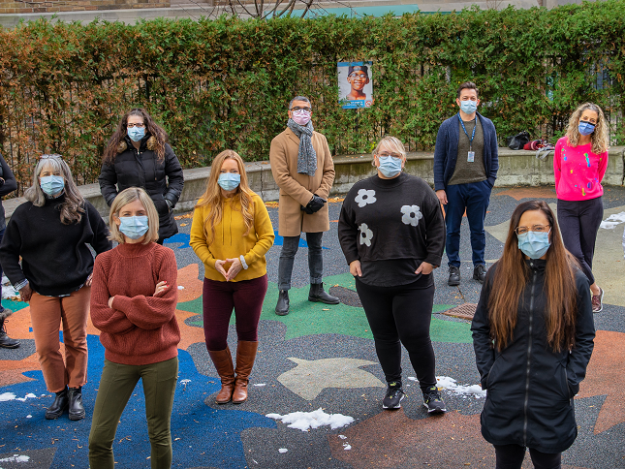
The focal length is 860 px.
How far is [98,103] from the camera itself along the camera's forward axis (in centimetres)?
1258

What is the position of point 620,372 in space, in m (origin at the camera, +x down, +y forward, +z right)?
(1.07, 6.48, 2.38)

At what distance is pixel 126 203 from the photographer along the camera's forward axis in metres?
5.10

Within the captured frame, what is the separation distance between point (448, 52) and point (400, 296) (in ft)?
32.2

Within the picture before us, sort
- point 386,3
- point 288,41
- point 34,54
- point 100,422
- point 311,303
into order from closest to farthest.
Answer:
point 100,422 → point 311,303 → point 34,54 → point 288,41 → point 386,3

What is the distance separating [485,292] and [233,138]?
10.2 meters

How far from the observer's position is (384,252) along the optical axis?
19.2 ft

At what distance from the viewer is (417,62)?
48.8ft

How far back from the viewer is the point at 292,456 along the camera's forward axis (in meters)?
5.43

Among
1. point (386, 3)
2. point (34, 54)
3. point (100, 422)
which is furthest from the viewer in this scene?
point (386, 3)

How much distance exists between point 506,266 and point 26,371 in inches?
182

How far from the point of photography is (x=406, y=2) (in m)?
21.1

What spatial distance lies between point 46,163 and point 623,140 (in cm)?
1066

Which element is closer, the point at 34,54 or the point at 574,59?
the point at 34,54

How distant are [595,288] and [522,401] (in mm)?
1345

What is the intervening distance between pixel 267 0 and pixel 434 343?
13040mm

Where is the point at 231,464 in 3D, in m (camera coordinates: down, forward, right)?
(1.42, 5.39, -0.49)

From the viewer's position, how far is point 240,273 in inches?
248

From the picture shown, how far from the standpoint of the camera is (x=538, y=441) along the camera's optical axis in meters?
3.95

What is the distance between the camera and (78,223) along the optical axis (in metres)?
6.18

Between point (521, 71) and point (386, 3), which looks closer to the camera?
point (521, 71)

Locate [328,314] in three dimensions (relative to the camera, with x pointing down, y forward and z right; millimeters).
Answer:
(773, 8380, 156)

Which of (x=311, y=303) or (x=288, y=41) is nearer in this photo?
(x=311, y=303)
